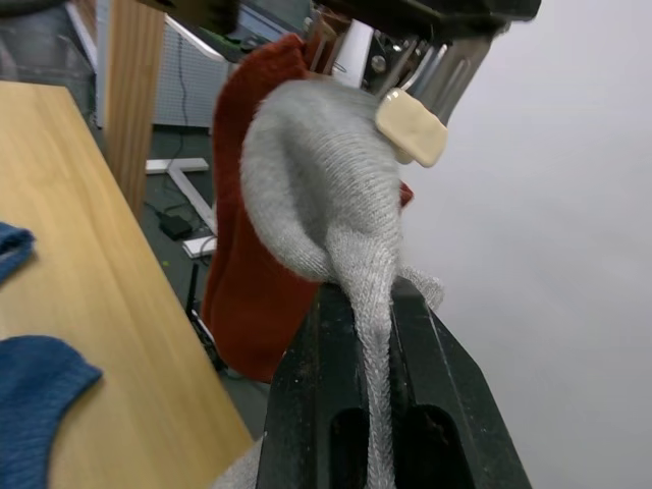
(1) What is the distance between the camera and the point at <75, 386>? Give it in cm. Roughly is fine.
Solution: Roughly 21 cm.
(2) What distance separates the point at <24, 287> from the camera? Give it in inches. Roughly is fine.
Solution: Roughly 10 in.
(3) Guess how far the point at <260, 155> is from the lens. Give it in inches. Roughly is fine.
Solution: Roughly 4 in.
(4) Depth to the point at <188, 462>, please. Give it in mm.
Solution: Roughly 214 mm.
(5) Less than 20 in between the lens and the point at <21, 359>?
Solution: Yes.
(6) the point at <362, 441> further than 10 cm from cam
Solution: No.
